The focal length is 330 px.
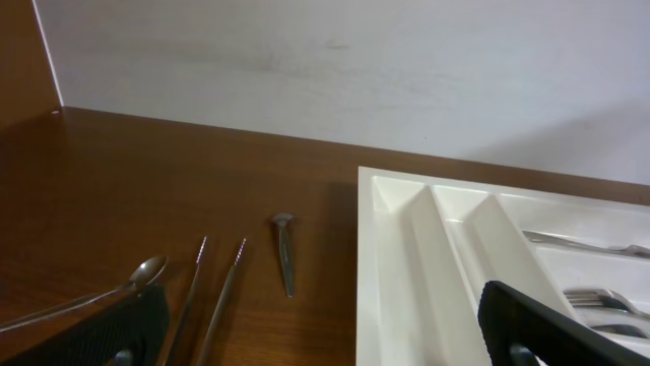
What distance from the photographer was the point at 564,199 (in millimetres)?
420

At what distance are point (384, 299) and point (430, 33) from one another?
1.381 ft

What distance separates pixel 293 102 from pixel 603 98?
20.74 inches

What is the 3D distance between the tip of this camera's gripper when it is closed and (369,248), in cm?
20.1

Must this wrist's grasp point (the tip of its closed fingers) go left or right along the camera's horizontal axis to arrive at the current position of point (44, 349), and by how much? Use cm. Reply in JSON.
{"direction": "left", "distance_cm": 5.1}

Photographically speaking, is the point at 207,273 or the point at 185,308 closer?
the point at 185,308

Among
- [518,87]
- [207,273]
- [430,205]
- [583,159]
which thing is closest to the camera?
[207,273]

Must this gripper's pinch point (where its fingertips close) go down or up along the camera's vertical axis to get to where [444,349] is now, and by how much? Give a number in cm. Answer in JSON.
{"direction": "down", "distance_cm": 10.3}

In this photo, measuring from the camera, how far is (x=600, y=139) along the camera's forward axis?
582 mm

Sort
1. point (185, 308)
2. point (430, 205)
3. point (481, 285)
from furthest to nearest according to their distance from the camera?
1. point (430, 205)
2. point (481, 285)
3. point (185, 308)

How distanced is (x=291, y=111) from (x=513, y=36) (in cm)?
38.0

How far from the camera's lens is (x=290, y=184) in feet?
1.542

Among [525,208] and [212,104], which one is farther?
[212,104]

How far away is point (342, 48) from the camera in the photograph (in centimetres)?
54.2

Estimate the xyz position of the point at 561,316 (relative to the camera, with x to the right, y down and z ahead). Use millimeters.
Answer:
(51, 29, 71)

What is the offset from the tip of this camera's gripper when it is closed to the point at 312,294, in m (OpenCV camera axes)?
(-0.012, 0.068, 0.210)

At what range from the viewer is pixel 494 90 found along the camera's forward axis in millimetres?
555

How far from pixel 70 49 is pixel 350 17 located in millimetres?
496

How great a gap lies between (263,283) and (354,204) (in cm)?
17.8

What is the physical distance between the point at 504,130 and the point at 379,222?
1.107 ft

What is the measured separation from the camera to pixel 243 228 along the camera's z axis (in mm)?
376

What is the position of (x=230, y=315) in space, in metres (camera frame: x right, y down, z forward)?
(-0.081, 0.110, 0.275)

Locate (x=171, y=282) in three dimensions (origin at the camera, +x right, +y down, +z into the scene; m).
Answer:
(-0.142, 0.090, 0.299)

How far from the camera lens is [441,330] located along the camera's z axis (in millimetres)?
282

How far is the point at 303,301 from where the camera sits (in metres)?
0.297

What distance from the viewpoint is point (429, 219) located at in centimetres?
38.6

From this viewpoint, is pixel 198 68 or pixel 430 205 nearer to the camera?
pixel 430 205
